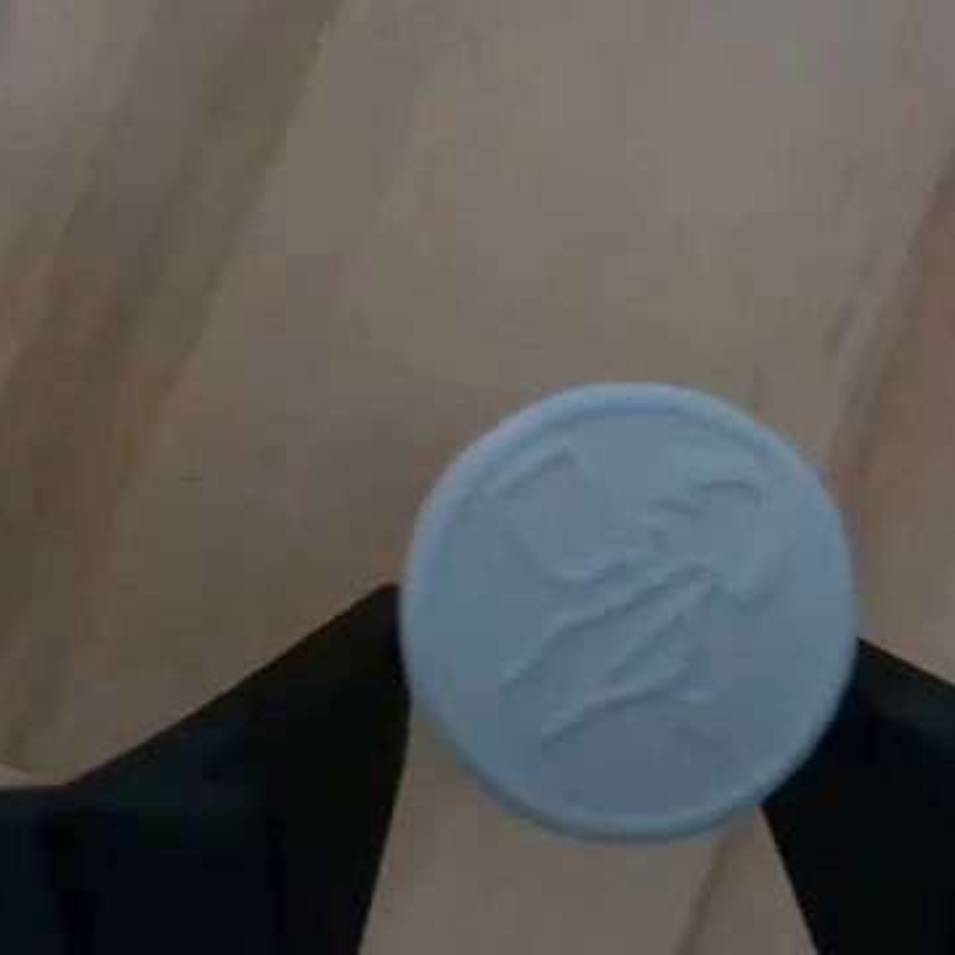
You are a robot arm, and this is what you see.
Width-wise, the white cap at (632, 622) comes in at 1.5 in.
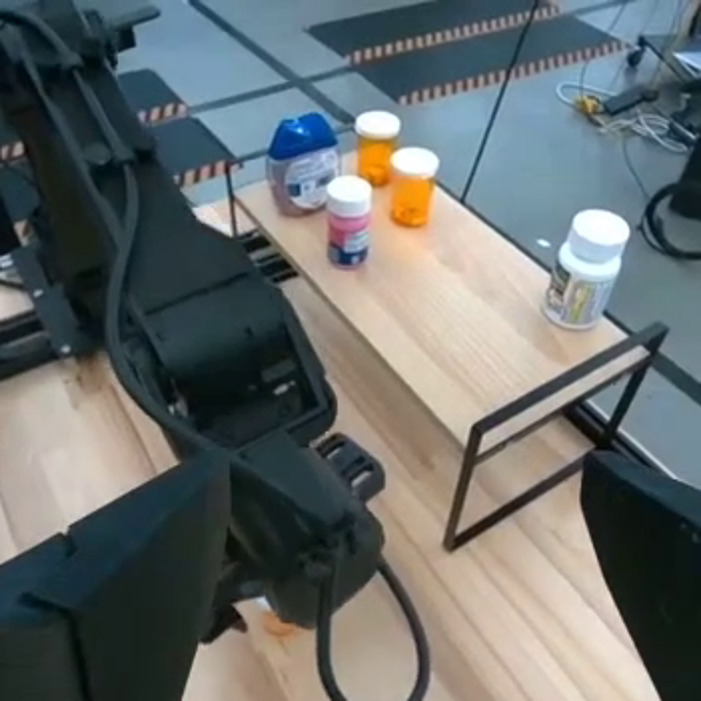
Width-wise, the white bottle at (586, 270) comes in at 1.9 in.
